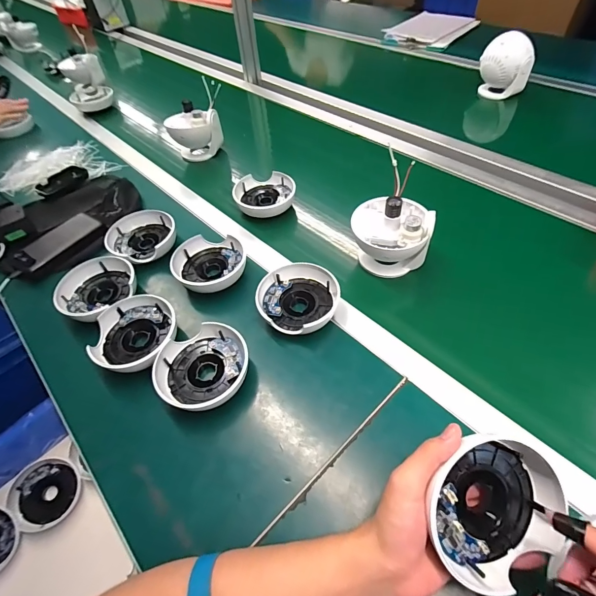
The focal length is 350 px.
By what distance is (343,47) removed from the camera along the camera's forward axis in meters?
2.245

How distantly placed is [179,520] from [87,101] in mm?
1192

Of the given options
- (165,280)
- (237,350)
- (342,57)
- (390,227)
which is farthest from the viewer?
(342,57)

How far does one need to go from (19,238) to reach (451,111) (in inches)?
49.19

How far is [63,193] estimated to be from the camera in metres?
0.789

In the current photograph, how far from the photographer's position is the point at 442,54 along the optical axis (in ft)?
3.680

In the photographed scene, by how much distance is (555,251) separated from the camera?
0.655m

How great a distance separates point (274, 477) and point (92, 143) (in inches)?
38.13

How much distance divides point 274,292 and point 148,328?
0.192 m

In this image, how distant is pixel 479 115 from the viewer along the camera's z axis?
97.0cm

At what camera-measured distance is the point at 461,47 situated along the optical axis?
3.764 feet

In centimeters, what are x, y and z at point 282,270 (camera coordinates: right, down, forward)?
(-2.3, -4.2, 53.9)

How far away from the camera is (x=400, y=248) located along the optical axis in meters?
0.511

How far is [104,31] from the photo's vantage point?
63.74 inches

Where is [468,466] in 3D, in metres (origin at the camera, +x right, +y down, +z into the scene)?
(0.148, 0.146, 0.305)

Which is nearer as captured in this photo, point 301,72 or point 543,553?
point 543,553

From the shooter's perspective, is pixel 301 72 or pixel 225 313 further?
pixel 301 72

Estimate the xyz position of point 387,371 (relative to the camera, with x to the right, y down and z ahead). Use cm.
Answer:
(11.6, 9.6, 45.7)

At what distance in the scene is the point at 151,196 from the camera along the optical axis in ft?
2.475

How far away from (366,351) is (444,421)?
12.5cm

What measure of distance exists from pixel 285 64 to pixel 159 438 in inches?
100.01

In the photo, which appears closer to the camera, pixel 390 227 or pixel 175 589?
pixel 175 589

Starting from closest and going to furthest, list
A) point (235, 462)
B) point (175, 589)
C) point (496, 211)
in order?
point (175, 589)
point (235, 462)
point (496, 211)
